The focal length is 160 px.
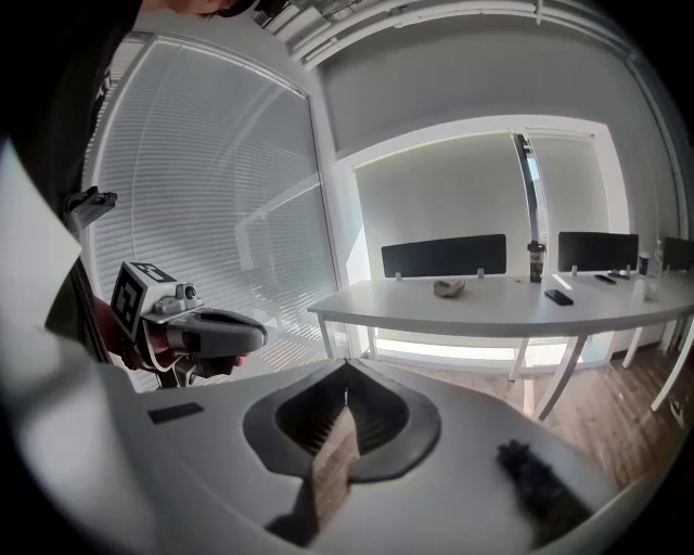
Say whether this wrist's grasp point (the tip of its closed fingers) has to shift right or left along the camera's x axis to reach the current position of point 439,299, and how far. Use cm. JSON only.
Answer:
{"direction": "right", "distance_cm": 41.8}

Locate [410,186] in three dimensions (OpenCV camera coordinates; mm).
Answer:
(471, -689, 1111)

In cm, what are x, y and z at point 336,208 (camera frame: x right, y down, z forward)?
(-8.8, -51.7, 117.3)

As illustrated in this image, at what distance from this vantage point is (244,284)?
0.658 m

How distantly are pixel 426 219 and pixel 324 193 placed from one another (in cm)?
76.2

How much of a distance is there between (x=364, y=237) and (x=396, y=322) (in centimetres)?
95.0

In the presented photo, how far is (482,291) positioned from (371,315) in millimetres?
554

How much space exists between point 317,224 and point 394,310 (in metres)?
0.713

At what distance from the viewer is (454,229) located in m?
1.023

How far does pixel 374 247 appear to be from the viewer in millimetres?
1365

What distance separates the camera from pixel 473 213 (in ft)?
3.054

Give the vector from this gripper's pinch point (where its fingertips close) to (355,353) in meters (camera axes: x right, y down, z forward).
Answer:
(0.065, 0.619, 1.251)

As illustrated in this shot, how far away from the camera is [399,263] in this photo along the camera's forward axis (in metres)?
1.110

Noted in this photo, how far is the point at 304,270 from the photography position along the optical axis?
932mm

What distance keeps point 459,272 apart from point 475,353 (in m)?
0.797

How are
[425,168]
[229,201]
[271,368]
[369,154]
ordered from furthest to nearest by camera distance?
[369,154], [425,168], [271,368], [229,201]

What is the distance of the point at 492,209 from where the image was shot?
855mm

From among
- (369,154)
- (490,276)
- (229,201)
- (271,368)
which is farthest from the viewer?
(369,154)

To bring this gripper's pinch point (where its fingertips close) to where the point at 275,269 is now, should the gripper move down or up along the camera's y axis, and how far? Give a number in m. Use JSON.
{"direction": "up", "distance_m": 0.094}

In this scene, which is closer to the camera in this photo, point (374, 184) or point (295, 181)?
point (295, 181)

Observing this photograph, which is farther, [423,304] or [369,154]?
[369,154]

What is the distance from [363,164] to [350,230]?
0.609 metres

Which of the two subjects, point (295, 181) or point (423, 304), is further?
point (295, 181)

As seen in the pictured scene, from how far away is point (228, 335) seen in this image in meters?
0.146

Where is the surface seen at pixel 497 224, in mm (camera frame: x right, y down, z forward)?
(1014, -359, 862)

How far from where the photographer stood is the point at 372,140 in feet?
3.336

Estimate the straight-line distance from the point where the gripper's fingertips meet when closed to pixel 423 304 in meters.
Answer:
0.660
